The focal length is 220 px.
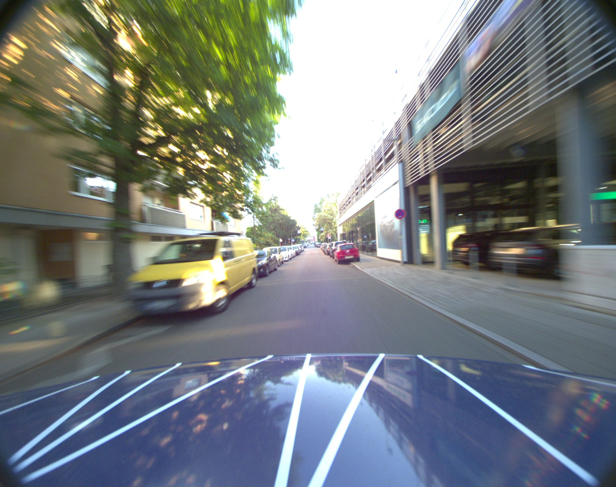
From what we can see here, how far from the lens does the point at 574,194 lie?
175 inches

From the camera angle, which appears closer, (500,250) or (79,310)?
(79,310)

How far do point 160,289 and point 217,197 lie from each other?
308 inches

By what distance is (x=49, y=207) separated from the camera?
8.00 metres

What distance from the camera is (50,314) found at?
5624mm

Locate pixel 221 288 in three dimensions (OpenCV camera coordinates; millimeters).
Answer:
(-2173, 1058, 5340)

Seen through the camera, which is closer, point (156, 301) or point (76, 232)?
point (156, 301)

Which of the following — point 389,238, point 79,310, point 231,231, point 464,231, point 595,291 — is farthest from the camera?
point 231,231

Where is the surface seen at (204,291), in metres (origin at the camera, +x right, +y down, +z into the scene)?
(-2.26, 0.98, 4.66)

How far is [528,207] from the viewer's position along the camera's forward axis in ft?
39.8

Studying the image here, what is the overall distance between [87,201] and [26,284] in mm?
3776

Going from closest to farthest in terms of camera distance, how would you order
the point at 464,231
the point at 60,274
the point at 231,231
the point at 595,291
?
the point at 595,291
the point at 60,274
the point at 464,231
the point at 231,231

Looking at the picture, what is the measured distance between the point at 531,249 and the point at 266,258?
10392 mm

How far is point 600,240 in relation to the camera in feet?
14.5

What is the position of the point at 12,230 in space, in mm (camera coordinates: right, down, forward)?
(-9695, -511, 7075)

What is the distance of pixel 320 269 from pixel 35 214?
483 inches

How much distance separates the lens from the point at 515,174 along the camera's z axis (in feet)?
39.4

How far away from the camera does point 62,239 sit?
8.91 metres

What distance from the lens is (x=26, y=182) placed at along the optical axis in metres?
7.39

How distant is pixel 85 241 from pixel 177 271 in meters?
8.13

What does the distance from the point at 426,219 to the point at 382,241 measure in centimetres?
2963

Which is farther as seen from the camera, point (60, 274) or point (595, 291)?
point (60, 274)

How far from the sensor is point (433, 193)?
9.66 meters
